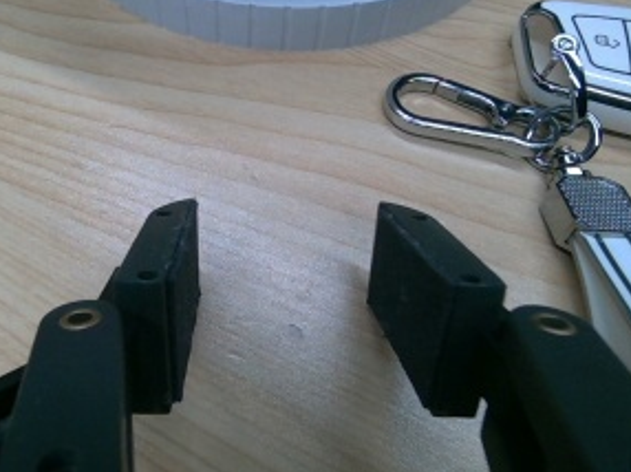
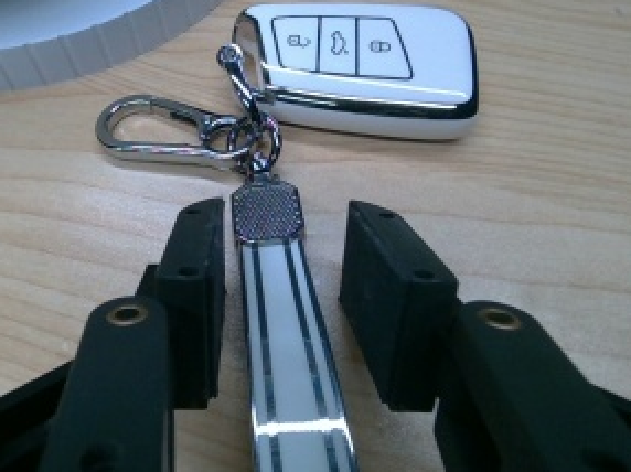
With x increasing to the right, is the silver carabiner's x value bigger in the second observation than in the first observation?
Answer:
No.
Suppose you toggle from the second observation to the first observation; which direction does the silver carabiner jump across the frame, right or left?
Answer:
Right.
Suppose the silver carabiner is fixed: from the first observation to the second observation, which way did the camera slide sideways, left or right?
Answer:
Right.
